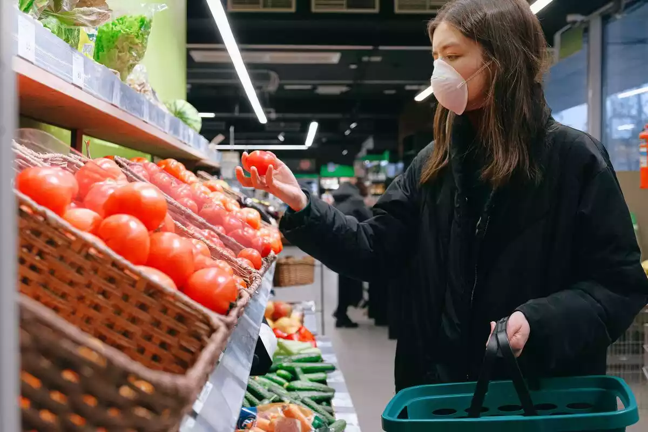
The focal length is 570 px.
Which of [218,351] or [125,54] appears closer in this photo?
[218,351]

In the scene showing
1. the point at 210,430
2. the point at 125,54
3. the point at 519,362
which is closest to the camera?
the point at 210,430

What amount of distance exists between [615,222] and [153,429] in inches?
48.4

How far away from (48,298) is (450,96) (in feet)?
3.86

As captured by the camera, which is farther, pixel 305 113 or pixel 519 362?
pixel 305 113

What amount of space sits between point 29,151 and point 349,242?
893mm

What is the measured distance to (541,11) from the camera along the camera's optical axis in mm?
6945

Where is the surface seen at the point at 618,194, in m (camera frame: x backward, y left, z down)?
(-1.43, -0.74, -0.05)

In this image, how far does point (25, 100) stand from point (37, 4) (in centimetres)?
26

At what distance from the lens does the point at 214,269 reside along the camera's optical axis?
1.00 metres

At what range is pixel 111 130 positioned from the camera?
7.29ft

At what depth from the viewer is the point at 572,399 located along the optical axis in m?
1.30

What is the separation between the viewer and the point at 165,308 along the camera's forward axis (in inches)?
29.7

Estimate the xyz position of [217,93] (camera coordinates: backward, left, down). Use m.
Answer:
(-15.99, 2.98, -3.44)

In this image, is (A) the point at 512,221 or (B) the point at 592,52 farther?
(B) the point at 592,52

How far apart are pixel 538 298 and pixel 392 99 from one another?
54.0 feet

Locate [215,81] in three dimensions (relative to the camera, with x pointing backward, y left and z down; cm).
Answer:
(-1404, 268, -331)

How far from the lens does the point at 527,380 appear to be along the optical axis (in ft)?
4.34

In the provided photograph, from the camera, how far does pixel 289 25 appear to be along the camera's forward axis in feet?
23.4

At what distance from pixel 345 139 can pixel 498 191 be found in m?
25.5

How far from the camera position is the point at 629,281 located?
1.39 m

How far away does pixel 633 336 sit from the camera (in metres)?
3.70

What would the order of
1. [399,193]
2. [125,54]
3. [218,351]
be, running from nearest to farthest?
1. [218,351]
2. [399,193]
3. [125,54]
